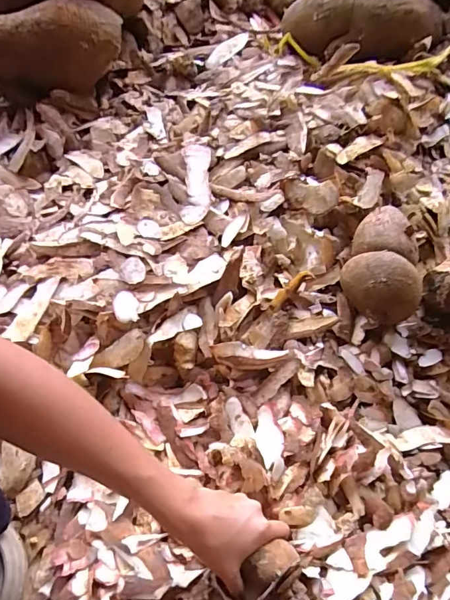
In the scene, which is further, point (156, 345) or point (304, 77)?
point (304, 77)

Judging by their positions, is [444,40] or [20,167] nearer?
[20,167]

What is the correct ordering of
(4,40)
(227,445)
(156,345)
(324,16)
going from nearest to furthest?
(227,445), (156,345), (4,40), (324,16)

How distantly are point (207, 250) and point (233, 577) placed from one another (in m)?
0.36

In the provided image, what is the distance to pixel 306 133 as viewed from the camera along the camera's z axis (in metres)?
0.60

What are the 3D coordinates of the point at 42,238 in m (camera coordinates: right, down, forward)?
(-0.231, -0.075, 0.553)

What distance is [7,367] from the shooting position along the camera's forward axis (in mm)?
274

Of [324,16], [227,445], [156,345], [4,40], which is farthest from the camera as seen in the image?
[324,16]

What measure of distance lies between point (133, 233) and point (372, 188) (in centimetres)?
30.4

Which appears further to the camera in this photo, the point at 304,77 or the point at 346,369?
the point at 304,77

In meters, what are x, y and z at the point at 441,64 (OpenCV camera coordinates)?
(0.328, -0.352, 0.666)

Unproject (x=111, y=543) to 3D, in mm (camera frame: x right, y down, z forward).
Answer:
(-116, 249, 411)

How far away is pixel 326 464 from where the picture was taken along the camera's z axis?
416 mm

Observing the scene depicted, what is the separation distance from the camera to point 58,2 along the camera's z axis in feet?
2.02

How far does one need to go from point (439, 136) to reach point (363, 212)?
0.638 feet

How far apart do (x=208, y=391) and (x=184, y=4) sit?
0.67 metres

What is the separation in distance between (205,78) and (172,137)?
147 mm

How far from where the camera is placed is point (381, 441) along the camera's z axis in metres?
0.43

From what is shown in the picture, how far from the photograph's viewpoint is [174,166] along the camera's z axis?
593 mm

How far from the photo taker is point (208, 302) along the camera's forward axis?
518 millimetres

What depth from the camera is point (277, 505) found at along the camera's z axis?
1.386ft

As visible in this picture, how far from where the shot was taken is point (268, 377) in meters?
0.48

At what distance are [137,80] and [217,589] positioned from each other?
72.0cm
